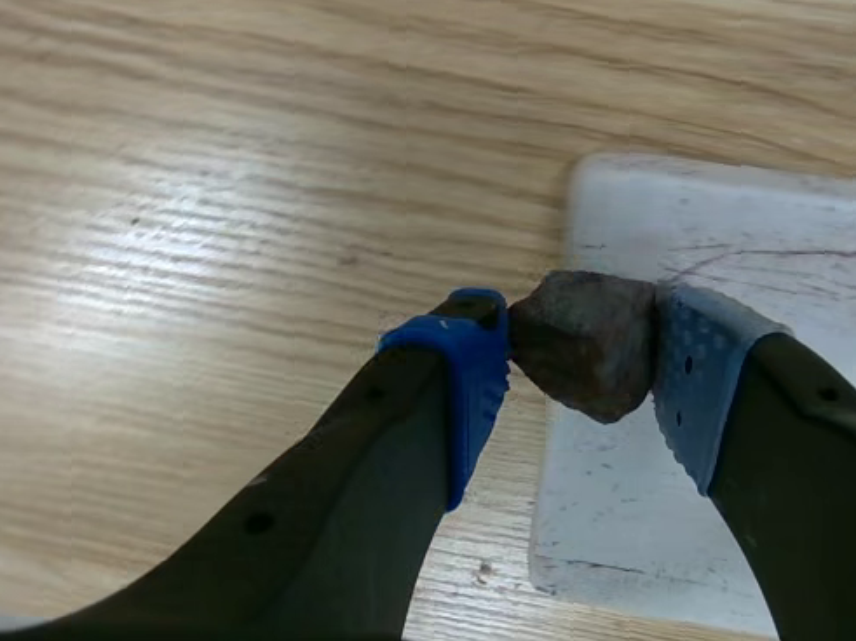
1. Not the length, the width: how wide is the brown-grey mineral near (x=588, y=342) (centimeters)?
About 2.8 cm
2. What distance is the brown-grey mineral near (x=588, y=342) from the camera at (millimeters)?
About 124 mm
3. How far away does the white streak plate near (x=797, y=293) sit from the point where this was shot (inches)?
About 4.3 in
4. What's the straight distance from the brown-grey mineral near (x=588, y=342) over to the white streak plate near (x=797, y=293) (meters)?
About 0.036 m
